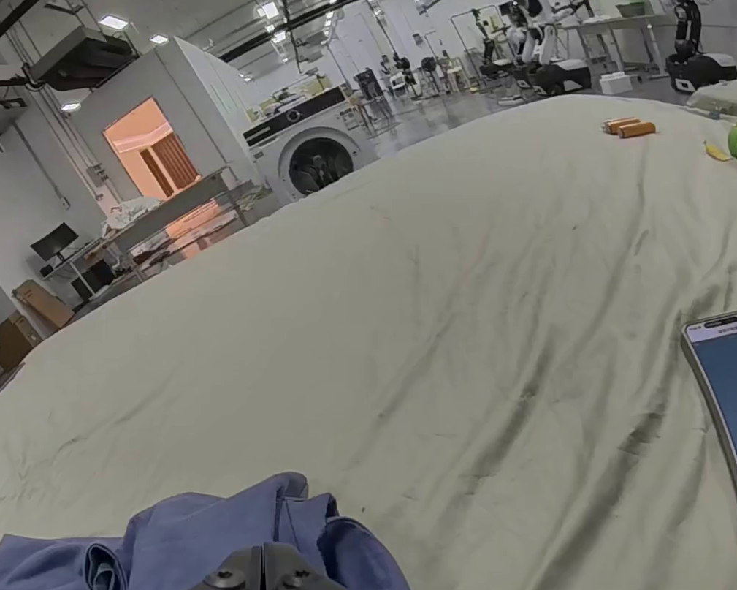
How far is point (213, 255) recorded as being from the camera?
987mm

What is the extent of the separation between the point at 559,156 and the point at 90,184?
7310 millimetres

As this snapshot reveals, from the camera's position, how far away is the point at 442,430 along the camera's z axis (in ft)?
0.868

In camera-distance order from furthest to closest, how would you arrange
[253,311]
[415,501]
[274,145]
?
[274,145] > [253,311] > [415,501]

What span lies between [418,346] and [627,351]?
16.8 cm

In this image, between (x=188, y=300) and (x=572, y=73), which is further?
(x=572, y=73)

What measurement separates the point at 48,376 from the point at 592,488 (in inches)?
41.10

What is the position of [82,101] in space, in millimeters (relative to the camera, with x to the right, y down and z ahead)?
(-4747, -3745, 5744)

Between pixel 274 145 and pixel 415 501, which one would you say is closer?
pixel 415 501

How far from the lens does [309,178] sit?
2295 millimetres

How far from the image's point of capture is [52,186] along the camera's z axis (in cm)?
560.2

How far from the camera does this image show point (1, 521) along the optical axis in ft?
1.061

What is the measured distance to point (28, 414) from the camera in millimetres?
604

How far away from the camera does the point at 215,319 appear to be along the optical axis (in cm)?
59.4

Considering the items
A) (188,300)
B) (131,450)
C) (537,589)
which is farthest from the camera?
(188,300)

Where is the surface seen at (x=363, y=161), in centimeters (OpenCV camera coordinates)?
(-0.5, -73.8, 225.7)

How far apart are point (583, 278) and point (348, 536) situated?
29.5cm

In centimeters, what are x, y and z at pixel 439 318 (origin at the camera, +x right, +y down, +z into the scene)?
(6.4, 2.0, 37.7)

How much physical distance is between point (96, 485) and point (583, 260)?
21.19 inches

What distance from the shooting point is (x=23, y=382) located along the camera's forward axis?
831 millimetres

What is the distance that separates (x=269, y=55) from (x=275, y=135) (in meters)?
7.059

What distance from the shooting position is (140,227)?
2.130 meters

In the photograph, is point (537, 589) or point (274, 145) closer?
point (537, 589)
